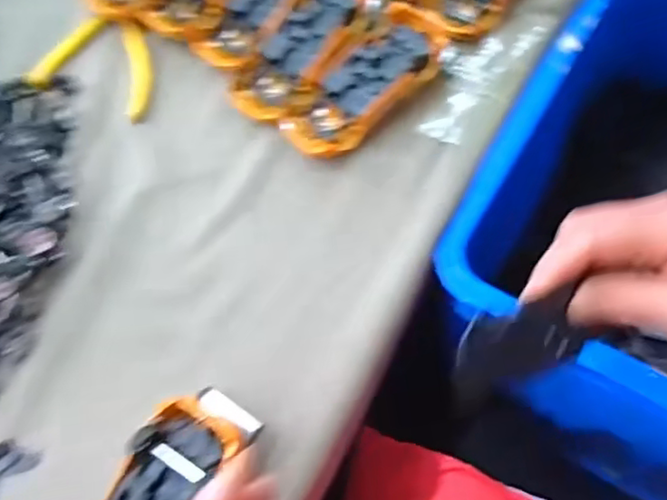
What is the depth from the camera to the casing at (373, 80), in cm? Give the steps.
Edge pixels: (296, 148), (435, 21)
Physical span parallel to the image plane ≈ 13.9 cm
Span in the image = sqrt((435 - 296)^2 + (148 - 21)^2) = 188 px
Focal length ≈ 630 px
Distance from the camera = focal length * physical span / span in the image = 630 * 13.9 / 188 = 46.6 cm
